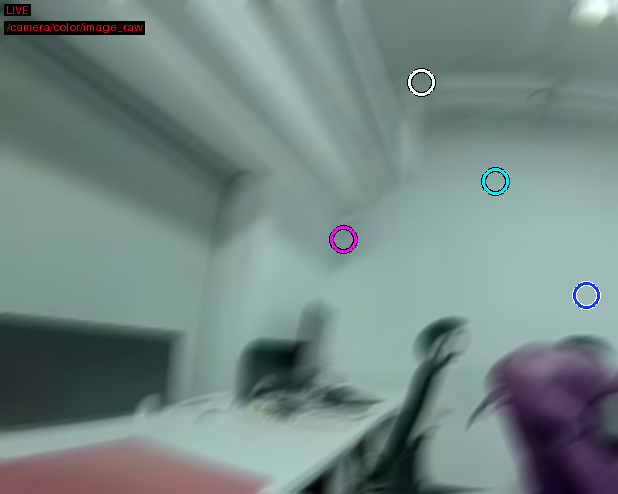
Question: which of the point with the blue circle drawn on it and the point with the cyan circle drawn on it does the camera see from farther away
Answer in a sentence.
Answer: It's the point with the cyan circle drawn on it.

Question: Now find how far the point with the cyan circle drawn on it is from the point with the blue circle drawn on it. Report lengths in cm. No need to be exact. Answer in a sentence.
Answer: It's about 105 centimetres.

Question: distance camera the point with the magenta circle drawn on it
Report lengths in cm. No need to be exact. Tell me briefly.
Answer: Around 265 centimetres.

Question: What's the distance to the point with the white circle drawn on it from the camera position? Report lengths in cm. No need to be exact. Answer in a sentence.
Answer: I'd estimate 234 centimetres.

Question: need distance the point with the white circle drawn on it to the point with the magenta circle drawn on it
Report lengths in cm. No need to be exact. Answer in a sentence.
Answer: They're about 125 centimetres apart.

